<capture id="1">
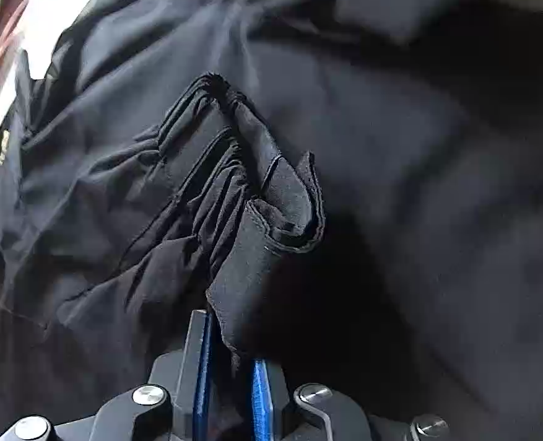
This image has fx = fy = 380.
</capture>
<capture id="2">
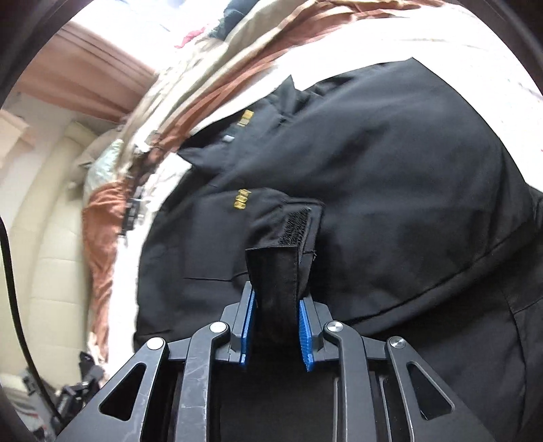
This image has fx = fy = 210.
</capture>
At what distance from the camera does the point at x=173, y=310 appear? 237 millimeters.
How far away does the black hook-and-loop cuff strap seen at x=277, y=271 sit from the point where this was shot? 104 millimeters.
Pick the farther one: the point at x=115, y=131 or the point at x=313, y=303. The point at x=115, y=131.
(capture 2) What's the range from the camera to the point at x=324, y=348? 69 millimeters.
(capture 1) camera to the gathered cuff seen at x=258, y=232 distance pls 92 millimeters.
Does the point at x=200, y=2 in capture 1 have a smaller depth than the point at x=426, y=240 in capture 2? No.
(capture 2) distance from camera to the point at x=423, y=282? 95 millimeters.
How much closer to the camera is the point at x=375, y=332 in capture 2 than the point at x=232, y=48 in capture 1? 31 millimeters.
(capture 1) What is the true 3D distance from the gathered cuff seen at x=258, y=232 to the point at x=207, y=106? 60 millimeters.
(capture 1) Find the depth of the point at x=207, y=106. 129 millimeters.
